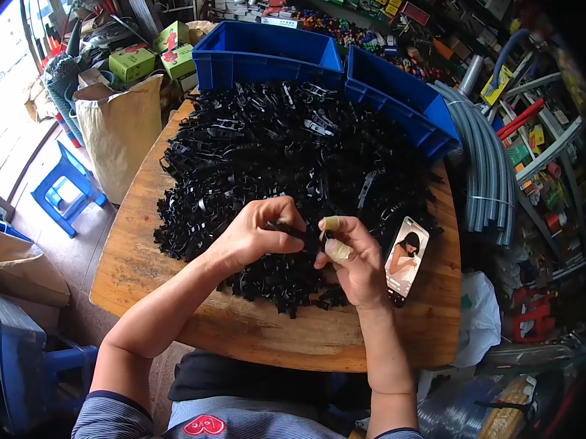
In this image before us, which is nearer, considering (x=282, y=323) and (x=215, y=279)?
(x=215, y=279)

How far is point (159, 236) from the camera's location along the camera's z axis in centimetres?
30.9

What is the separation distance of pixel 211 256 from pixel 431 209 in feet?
1.62

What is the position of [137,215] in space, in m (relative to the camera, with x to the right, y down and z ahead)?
(-0.265, -0.008, 0.318)

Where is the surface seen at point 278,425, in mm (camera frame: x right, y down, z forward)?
(-10, 256, 190)

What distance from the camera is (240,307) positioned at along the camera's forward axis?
30.4 centimetres

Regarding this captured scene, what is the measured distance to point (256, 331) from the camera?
0.29 meters

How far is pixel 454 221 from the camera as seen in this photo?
19.18 inches

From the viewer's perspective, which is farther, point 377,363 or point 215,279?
point 377,363

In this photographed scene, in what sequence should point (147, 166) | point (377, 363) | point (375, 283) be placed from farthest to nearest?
point (147, 166)
point (377, 363)
point (375, 283)

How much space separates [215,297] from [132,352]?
147 millimetres

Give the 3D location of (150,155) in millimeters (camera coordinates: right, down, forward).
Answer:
(-277, -129, 364)

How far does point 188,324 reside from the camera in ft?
0.89

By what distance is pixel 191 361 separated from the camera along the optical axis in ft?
1.09

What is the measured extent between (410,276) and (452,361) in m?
0.27

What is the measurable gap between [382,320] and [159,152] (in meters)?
0.47

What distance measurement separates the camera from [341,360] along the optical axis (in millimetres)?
303

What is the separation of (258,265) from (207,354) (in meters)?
0.21

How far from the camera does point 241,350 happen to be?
277 millimetres

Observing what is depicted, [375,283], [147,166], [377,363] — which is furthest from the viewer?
[147,166]

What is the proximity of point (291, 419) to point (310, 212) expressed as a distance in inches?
12.61

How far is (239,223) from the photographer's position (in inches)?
9.18
